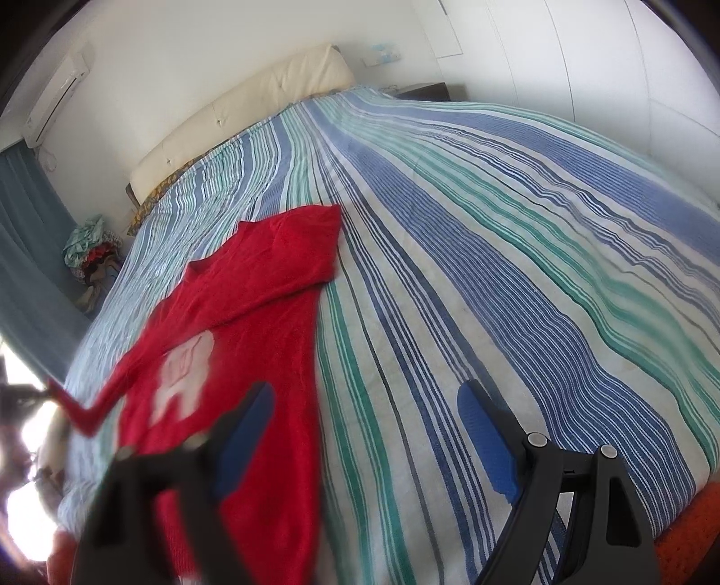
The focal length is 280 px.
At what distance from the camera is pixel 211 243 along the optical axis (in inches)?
20.80

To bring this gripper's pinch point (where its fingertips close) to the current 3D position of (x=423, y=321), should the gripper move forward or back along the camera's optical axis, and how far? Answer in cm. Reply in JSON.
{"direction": "forward", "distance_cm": 3.7}

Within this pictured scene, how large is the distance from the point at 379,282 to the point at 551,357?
13.0 cm

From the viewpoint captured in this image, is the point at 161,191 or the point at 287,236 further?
the point at 161,191

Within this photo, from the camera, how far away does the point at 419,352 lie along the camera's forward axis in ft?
0.509

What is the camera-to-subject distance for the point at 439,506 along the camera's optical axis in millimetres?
96

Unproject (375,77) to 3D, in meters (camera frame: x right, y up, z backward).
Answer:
(0.048, 1.419, -1.261)

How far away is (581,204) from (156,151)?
6.653 ft

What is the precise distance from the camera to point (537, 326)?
5.02 inches

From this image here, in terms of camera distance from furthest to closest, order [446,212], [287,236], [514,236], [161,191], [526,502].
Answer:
[161,191]
[287,236]
[446,212]
[514,236]
[526,502]

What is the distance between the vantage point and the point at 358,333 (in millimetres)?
184

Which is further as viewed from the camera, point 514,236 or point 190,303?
point 190,303

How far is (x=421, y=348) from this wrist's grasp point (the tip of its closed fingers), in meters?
0.043

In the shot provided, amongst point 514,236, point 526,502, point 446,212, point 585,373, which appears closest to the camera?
point 526,502

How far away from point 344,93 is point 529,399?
159.2cm

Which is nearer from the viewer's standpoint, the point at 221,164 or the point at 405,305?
the point at 405,305

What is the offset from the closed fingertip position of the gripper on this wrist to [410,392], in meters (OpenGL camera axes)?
(0.021, -0.007, -0.013)

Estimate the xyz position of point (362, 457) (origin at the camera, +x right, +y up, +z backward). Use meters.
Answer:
(-0.003, -0.076, -0.128)

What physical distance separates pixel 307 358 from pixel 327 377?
0.083 ft

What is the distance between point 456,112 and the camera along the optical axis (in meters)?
0.357

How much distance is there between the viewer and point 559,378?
0.103 metres

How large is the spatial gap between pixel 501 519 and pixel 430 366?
89 millimetres

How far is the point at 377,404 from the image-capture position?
146mm

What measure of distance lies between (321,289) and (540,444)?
0.196 meters

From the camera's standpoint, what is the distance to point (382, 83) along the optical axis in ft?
4.240

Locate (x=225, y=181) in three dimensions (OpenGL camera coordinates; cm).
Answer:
(-65.6, 59.0, -105.8)

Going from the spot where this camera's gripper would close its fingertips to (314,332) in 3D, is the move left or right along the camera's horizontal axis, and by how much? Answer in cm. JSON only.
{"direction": "left", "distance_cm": 4.0}
